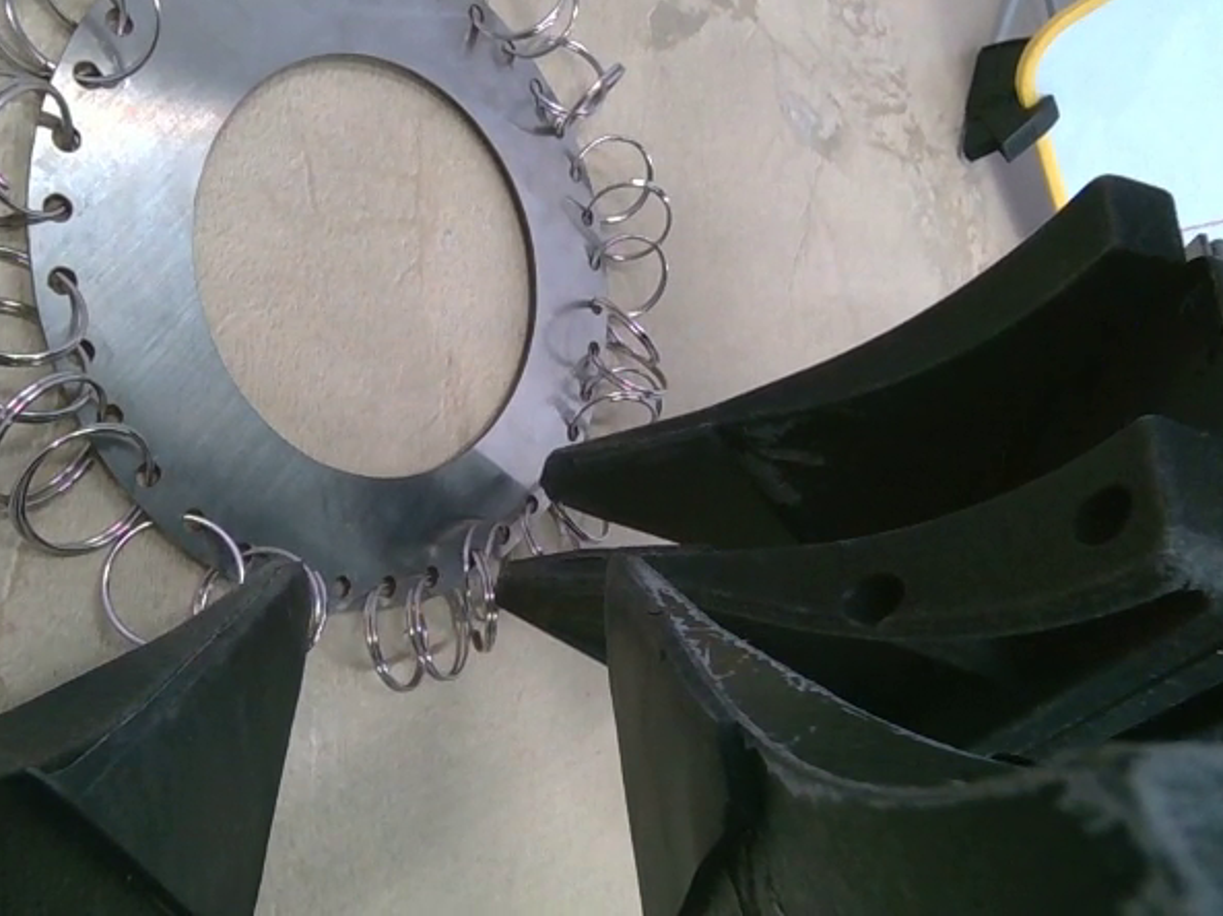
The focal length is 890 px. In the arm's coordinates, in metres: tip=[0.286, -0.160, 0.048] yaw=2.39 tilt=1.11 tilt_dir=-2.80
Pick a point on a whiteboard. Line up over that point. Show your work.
Whiteboard: pixel (1199, 69)
Going straight down, the gripper lands at: (332, 567)
Gap right in the picture ≈ 0.393 m
Gap up in the picture ≈ 0.210 m
Picture right, in the arm's axes = (cos(yaw), sin(yaw)) = (cos(2.39), sin(2.39)) = (-0.731, 0.683)
Picture up, in the arm's axes = (-sin(yaw), cos(yaw)) = (-0.683, -0.731)
Move = gap right × picture right + gap up × picture up = 0.393 × (-0.731, 0.683) + 0.210 × (-0.683, -0.731) = (-0.431, 0.115) m
Goal = tip + move = (0.286, -0.160) + (-0.431, 0.115) = (-0.145, -0.045) m
Distance to move = √((-0.431)² + 0.115²) = 0.446 m
Lined up before the move (within 0.02 m)? 0.446 ≥ 0.02, so no
